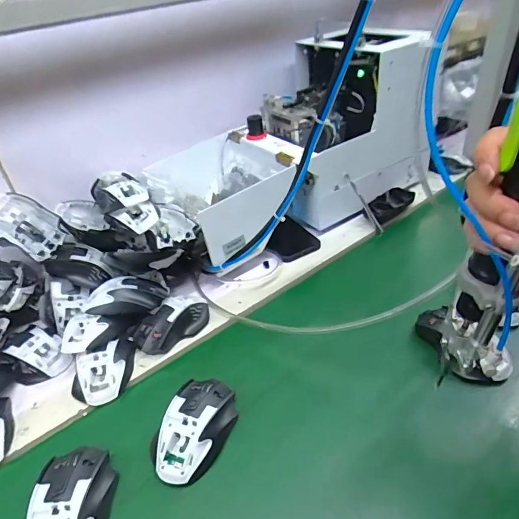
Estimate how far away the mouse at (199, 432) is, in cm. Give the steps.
Opposite edges: (219, 380), (165, 483)
Actual size ≈ 12.9 cm
Size in pixels = sqrt((219 - 165)^2 + (483 - 380)^2) = 116 px
Focal length ≈ 400 px
Depth = focal length * actual size / size in pixels = 400 * 12.9 / 116 = 44.5 cm
